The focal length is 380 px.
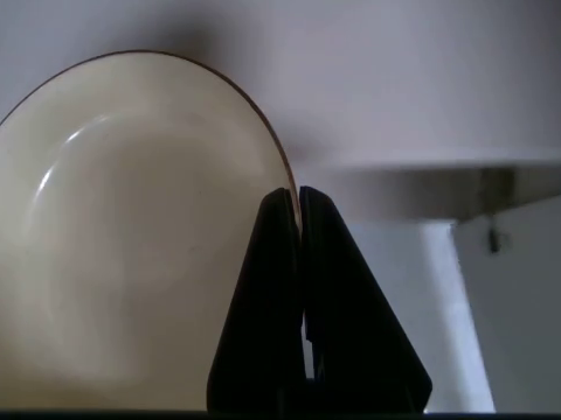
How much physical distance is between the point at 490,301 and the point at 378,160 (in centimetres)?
26.5

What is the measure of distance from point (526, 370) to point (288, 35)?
34.9 centimetres

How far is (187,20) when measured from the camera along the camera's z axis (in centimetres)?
23.6

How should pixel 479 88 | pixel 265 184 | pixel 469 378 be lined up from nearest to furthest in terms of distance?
pixel 265 184
pixel 479 88
pixel 469 378

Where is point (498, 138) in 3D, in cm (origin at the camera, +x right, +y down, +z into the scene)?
(11.3, -3.7, 20.2)

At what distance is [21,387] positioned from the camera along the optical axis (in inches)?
5.54

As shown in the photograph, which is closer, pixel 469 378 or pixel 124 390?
pixel 124 390

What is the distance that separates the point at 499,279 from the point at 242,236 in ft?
1.010

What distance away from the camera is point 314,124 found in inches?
8.57

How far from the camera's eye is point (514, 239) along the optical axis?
321 millimetres

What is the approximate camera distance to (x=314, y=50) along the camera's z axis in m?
0.223

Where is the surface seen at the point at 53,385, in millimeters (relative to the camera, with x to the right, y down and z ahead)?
(-88, 68, 145)

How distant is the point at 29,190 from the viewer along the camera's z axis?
0.523ft

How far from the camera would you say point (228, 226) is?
149mm

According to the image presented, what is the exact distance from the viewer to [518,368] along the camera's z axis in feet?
1.185

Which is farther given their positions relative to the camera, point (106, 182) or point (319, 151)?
point (319, 151)

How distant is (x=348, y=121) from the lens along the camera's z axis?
0.705 ft

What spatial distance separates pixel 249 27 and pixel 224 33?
0.015 m

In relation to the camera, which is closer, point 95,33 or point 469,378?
point 95,33

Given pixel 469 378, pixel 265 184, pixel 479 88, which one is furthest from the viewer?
pixel 469 378

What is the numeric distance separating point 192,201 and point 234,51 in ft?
0.393

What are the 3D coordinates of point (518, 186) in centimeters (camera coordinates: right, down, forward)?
(18.7, -1.9, 30.6)
